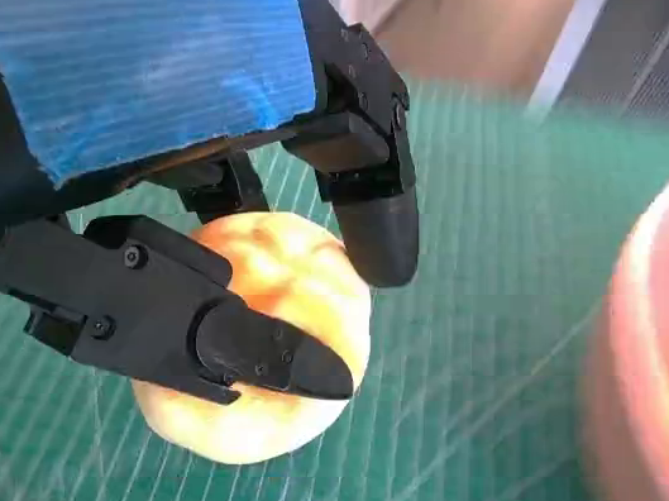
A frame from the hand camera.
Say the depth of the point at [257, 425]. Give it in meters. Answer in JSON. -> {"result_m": 0.126}
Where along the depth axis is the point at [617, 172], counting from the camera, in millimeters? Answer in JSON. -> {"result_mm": 328}
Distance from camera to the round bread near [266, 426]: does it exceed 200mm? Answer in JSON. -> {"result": false}
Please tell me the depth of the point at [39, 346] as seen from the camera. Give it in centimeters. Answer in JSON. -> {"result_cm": 22.1}
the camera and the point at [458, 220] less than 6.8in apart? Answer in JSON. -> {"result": false}
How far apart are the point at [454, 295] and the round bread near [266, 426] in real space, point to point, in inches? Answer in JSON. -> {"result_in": 6.1}
